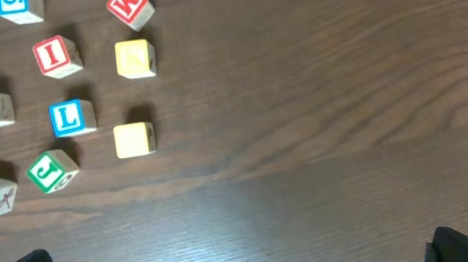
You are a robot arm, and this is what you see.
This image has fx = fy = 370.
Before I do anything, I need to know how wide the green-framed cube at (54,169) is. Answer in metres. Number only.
0.038

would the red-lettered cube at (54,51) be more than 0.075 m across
Nope.

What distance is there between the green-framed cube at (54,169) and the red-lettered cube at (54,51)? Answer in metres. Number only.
0.113

